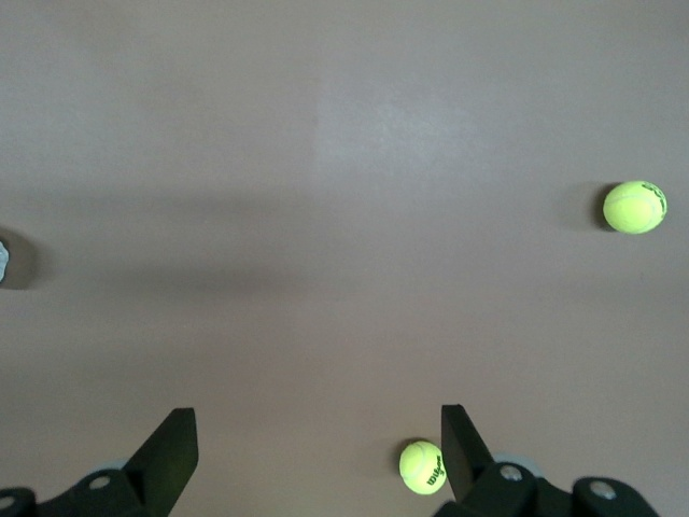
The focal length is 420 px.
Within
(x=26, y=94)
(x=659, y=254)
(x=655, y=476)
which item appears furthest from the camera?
(x=655, y=476)

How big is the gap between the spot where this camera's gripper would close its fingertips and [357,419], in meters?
0.484

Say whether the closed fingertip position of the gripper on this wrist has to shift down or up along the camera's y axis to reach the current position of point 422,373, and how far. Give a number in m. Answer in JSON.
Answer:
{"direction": "down", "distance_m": 0.104}

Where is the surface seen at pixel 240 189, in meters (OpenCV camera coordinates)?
(-0.135, -0.090, 0.528)

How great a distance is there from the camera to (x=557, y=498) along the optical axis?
10.1cm

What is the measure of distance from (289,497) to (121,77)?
62.9cm

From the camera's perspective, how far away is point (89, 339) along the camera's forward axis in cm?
56.3

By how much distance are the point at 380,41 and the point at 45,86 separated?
0.401 m

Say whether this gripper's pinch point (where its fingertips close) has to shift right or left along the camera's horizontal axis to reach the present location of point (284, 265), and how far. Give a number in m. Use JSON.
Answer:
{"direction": "left", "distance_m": 0.072}

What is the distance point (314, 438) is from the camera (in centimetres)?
61.8

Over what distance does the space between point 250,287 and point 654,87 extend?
583 millimetres

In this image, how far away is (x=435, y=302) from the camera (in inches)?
22.79

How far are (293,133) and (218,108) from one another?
0.095 meters

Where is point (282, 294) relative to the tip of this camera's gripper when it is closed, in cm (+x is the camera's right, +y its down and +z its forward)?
(-7.6, -1.3, 40.0)

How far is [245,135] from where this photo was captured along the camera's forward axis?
0.514 metres

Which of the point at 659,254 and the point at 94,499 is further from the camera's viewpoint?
the point at 659,254

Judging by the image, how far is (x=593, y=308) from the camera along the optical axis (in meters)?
0.595

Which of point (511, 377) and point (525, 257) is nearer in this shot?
point (525, 257)

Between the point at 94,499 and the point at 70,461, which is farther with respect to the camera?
the point at 70,461

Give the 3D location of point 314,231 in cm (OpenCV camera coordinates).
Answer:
(-4.2, -3.8, 54.6)

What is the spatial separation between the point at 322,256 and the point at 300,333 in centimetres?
11.3

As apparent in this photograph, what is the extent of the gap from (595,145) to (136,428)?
74.5 centimetres

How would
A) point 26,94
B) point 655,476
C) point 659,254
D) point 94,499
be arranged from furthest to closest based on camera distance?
point 655,476
point 659,254
point 26,94
point 94,499

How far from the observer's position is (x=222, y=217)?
1.756 ft

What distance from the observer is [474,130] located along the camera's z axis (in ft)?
1.734

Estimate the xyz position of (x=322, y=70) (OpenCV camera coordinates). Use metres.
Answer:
(-0.030, -0.229, 0.502)

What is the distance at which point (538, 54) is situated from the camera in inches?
20.12
